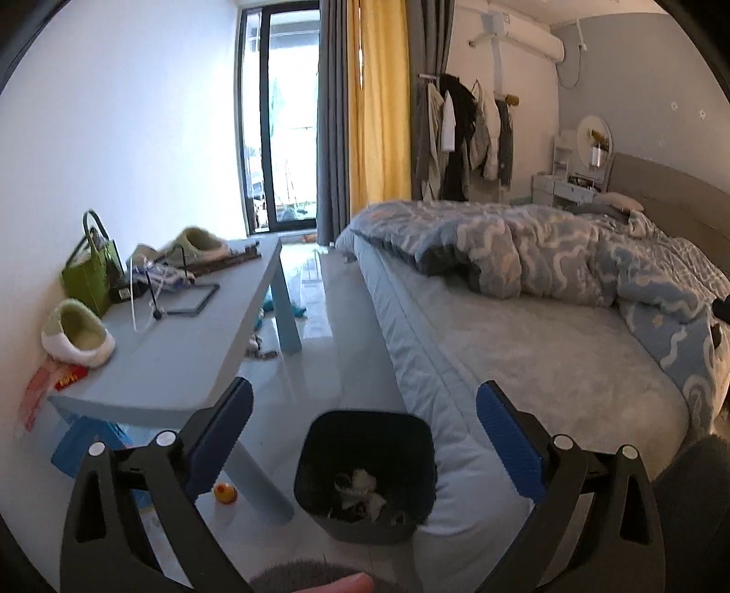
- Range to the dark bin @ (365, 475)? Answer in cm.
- ~58.2 cm
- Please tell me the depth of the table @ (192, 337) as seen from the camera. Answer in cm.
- ~40.7 cm
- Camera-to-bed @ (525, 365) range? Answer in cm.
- ~34.2 cm
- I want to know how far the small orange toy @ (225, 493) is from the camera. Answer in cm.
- ~52.5 cm
